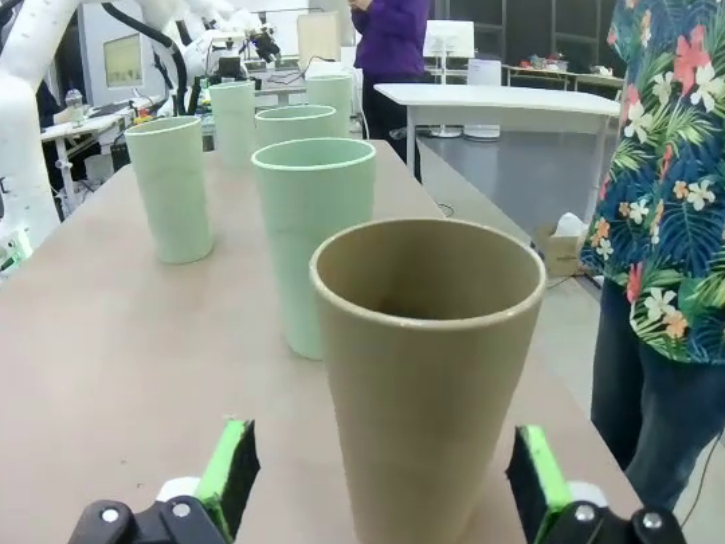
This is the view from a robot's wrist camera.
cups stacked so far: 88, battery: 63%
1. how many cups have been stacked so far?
88 cups
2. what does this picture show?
a robot gripper's view of tall cups on a table in a busy workspace with people standing nearby.
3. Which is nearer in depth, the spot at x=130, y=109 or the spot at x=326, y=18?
spot at x=326, y=18
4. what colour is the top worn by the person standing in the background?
it's purple.
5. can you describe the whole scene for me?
several tall cups stand on a long table, with one right in front of a gripper that has green on its fingers. white robot arms are on the left, and a person in a floral shirt stands on the right. behind them is a room with more tables and another person.
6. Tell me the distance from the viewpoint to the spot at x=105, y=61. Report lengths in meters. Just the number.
2.87
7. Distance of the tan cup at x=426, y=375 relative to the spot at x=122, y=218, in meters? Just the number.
0.68
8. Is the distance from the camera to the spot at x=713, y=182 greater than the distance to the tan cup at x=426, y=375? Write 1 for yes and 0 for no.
1
